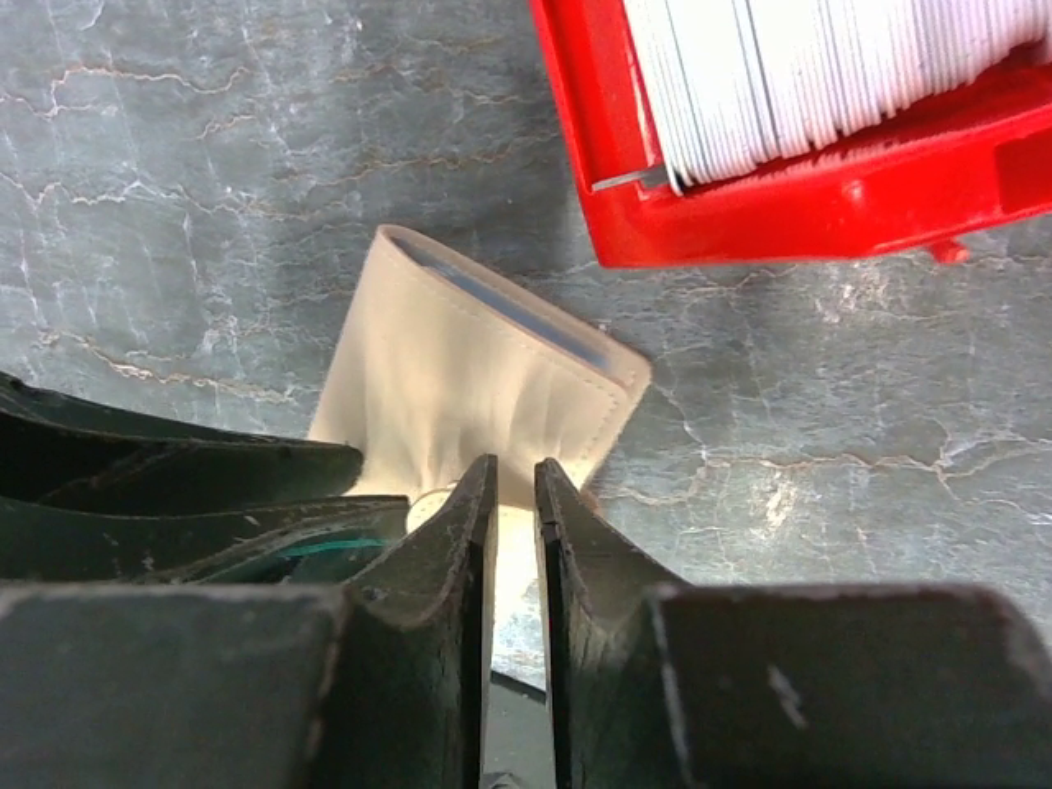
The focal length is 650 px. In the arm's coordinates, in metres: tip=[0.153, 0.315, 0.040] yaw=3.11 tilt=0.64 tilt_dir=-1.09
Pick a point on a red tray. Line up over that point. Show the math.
Red tray: at (959, 165)
Going straight down, the gripper lands at: (528, 455)
Error right in the picture ≈ 0.065 m
Error up in the picture ≈ 0.067 m
Picture right, in the arm's axes = (cos(yaw), sin(yaw)) = (cos(3.11), sin(3.11)) = (-1.000, 0.032)
Picture up, in the arm's axes = (-sin(yaw), cos(yaw)) = (-0.032, -1.000)
Move = error right × picture right + error up × picture up = 0.065 × (-1.000, 0.032) + 0.067 × (-0.032, -1.000) = (-0.067, -0.065) m
New position = tip + move = (0.153, 0.315) + (-0.067, -0.065) = (0.086, 0.250) m
Distance to move = √((-0.067)² + (-0.065)²) = 0.093 m
Lined up before the move (within 0.02 m)? 0.093 ≥ 0.02, so no
